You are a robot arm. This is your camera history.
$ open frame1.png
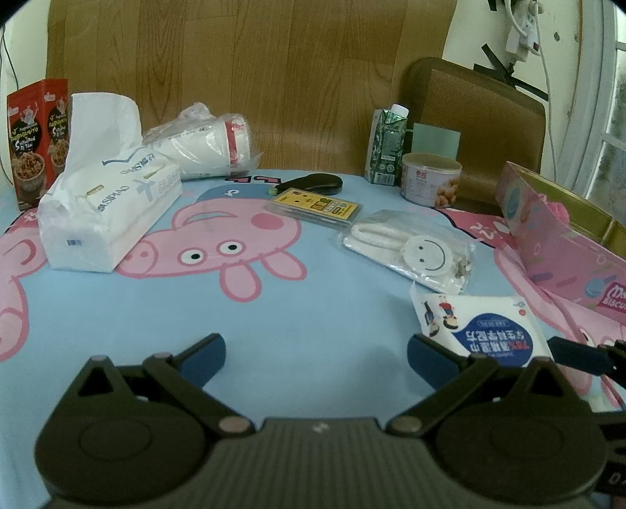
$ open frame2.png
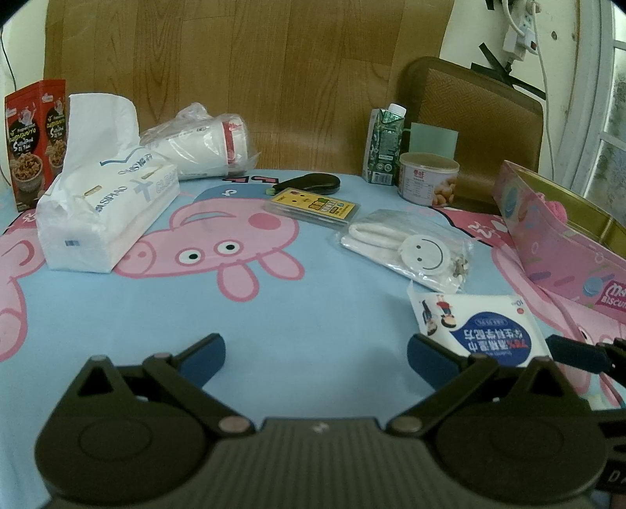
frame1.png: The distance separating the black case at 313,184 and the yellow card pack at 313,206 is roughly 6.7 centimeters.
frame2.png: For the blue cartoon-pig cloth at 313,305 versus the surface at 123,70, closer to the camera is the blue cartoon-pig cloth at 313,305.
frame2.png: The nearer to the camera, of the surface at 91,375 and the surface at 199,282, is the surface at 91,375.
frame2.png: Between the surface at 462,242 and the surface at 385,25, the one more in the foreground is the surface at 462,242.
